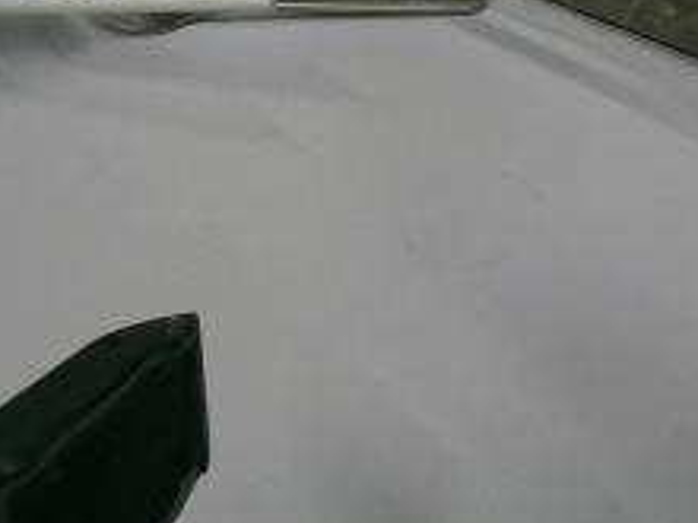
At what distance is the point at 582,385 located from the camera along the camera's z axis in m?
0.149

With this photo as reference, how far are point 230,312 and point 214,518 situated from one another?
0.058 metres

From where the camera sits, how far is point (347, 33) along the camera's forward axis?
28.0cm

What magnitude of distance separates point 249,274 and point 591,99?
0.394 feet

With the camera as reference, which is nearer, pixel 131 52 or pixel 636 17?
pixel 636 17

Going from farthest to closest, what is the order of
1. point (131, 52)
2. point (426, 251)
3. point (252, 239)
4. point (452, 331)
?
1. point (131, 52)
2. point (252, 239)
3. point (426, 251)
4. point (452, 331)

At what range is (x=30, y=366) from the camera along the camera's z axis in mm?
200

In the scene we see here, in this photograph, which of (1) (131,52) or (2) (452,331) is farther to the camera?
(1) (131,52)

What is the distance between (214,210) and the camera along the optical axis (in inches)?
8.86

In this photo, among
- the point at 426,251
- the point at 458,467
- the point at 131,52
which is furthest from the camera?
the point at 131,52

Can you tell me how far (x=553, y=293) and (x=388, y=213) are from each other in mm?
57

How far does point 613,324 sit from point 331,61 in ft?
0.521

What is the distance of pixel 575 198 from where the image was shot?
188 mm

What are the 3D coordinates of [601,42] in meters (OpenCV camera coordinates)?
(0.089, -0.077, 0.234)

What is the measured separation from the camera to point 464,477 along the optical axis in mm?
143

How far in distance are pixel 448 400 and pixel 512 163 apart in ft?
0.272

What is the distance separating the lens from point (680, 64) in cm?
21.6

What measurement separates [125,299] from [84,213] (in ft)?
0.157

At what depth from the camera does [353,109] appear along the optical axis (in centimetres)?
24.3

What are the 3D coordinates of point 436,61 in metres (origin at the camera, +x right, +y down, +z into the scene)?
(0.032, -0.073, 0.251)

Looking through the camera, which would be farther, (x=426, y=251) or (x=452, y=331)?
(x=426, y=251)

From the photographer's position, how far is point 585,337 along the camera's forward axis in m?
0.157

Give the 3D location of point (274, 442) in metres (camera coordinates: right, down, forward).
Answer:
(-0.016, 0.042, 0.162)
